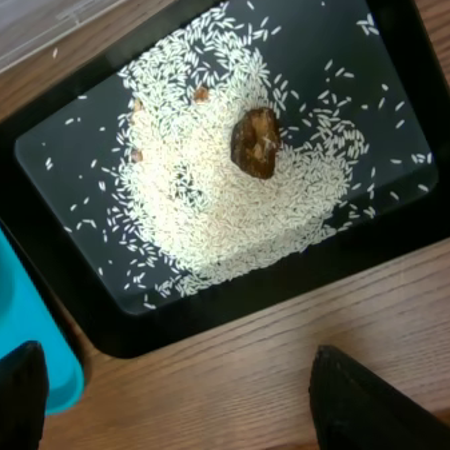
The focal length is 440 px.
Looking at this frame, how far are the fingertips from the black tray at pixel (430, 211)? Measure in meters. 0.238 meters
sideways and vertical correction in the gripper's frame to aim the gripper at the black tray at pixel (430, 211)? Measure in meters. right 0.158 meters; down 0.043 meters
